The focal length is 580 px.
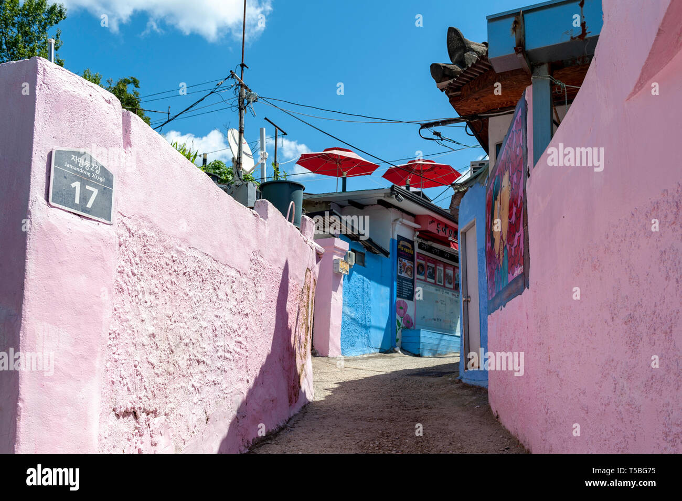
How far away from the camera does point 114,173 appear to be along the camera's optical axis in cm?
313

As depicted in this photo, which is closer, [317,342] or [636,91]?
[636,91]

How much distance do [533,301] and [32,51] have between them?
55.1 feet

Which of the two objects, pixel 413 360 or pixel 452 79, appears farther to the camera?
pixel 413 360

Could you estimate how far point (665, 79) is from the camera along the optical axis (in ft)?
7.30

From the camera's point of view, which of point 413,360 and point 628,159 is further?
point 413,360

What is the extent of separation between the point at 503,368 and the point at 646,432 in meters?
3.70

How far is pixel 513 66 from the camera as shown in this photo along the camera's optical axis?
664 centimetres

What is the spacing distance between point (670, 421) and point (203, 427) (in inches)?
125

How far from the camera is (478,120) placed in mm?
8969

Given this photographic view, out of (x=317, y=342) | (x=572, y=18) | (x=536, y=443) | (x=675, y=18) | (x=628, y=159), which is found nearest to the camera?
(x=675, y=18)

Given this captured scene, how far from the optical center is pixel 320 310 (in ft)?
41.7

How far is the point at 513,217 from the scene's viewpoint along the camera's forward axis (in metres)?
5.71

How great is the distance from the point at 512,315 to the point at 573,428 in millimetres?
2325

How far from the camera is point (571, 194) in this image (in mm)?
3518

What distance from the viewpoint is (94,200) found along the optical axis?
117 inches

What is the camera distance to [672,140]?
2.11m

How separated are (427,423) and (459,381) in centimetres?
280

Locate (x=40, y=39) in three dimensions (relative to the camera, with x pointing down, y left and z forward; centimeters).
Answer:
(-618, 882, 1689)

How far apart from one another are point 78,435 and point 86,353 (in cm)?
39

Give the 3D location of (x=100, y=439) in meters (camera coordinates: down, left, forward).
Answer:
(0.97, 1.24, 2.97)

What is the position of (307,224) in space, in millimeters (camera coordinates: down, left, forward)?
(-370, 487, 8289)

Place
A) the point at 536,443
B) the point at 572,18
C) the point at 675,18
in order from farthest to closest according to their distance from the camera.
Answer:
the point at 572,18, the point at 536,443, the point at 675,18
